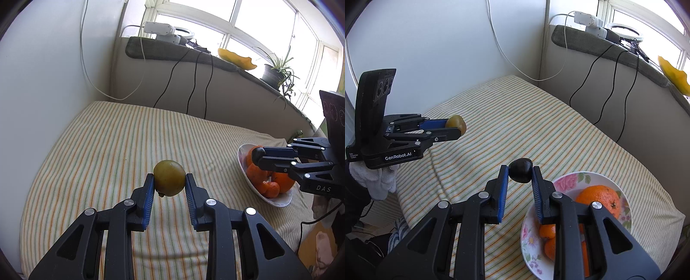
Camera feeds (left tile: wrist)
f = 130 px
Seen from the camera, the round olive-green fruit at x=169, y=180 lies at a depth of 10.8 centimetres.
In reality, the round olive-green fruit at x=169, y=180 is 2.8 centimetres wide.
